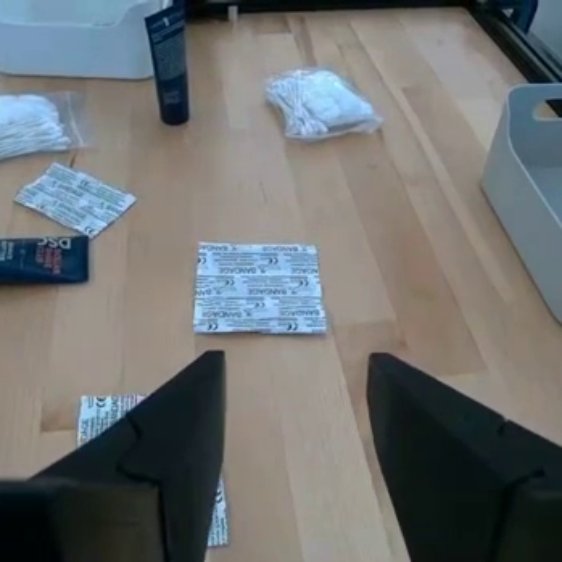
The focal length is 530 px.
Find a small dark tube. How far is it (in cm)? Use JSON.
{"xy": [28, 260], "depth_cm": 37.1}
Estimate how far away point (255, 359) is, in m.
0.339
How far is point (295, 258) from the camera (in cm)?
39.7
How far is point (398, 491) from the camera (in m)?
0.090
